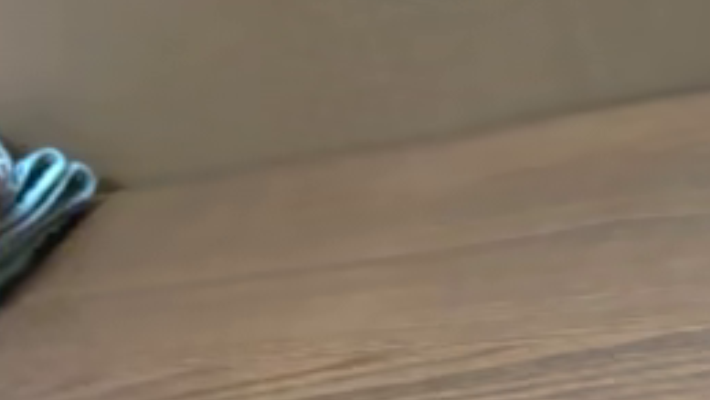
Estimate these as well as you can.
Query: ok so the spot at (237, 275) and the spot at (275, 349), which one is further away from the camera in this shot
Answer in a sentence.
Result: The more distant is the spot at (237, 275).
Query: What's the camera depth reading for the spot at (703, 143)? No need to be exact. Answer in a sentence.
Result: The depth is 54 cm.
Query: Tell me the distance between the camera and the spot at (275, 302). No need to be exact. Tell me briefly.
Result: Looks like 55 cm.
